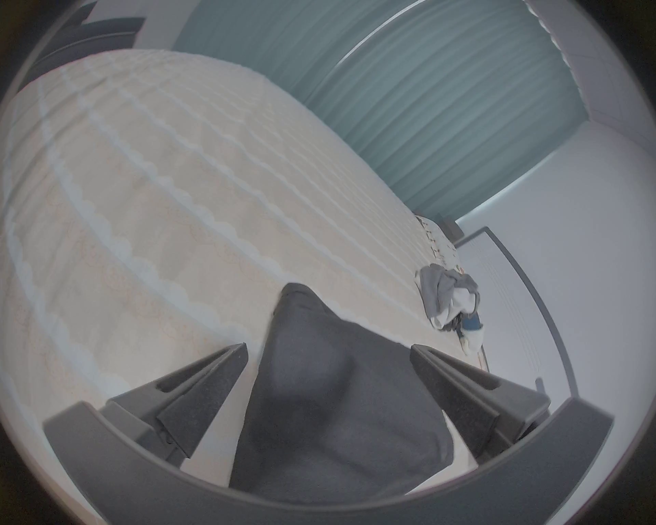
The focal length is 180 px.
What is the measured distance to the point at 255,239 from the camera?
0.18 metres

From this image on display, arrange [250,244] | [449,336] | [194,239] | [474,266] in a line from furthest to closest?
[474,266], [449,336], [250,244], [194,239]

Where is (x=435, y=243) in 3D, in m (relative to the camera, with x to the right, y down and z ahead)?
(0.683, -0.120, 1.012)

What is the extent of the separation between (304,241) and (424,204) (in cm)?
164.0

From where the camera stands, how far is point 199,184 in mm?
157

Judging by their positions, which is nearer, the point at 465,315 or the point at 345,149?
the point at 465,315

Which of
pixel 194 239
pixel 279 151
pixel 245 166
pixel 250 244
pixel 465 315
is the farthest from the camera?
pixel 465 315

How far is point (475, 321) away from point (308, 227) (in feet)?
2.21

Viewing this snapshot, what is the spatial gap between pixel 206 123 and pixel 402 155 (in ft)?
4.75

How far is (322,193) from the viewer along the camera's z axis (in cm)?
33.9

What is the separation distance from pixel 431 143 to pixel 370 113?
532mm

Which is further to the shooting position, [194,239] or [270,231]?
[270,231]

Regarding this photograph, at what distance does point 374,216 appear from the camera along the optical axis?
19.75 inches

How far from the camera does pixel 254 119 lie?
0.32 metres

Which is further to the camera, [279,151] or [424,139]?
[424,139]

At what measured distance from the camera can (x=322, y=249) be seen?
24.7 centimetres

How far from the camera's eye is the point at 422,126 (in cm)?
104.1

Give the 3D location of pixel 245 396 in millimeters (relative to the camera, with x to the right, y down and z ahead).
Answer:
(-58, 95, 101)

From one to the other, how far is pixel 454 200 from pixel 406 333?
1659 millimetres

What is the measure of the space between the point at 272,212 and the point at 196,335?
0.534ft

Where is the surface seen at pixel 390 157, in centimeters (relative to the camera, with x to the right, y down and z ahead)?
(51.1, -85.1, 126.3)

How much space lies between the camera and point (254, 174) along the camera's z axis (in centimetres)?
22.7

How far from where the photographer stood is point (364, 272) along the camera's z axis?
29.4 cm
